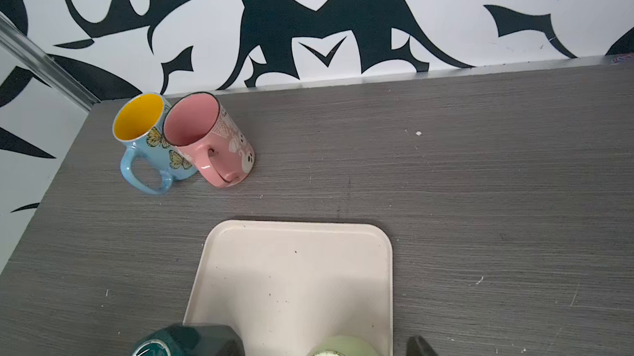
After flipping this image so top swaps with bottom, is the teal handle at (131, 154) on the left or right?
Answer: Left.
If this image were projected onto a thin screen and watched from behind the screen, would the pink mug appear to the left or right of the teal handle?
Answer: Left.
